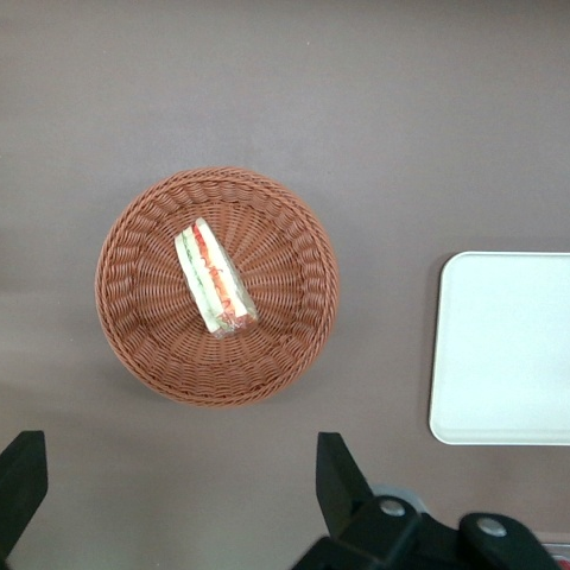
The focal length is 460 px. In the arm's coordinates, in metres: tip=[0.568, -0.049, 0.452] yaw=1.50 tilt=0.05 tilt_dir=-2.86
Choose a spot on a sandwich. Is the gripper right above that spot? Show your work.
Sandwich: at (216, 279)
Spot straight below the gripper: (212, 304)
Error right in the image ≈ 0.005 m
Error up in the image ≈ 0.024 m
Image right, in the arm's axes = (cos(yaw), sin(yaw)) = (cos(1.50), sin(1.50)) = (0.071, 0.997)
Image up, in the arm's axes = (-sin(yaw), cos(yaw)) = (-0.997, 0.071)
Move = error right × image right + error up × image up = 0.005 × (0.071, 0.997) + 0.024 × (-0.997, 0.071) = (-0.024, 0.007) m
New position = tip + move = (0.568, -0.049) + (-0.024, 0.007) = (0.544, -0.042) m
Length of the move = √((-0.024)² + 0.007²) = 0.025 m
Lined up (within 0.02 m)? 0.025 ≥ 0.02, so no
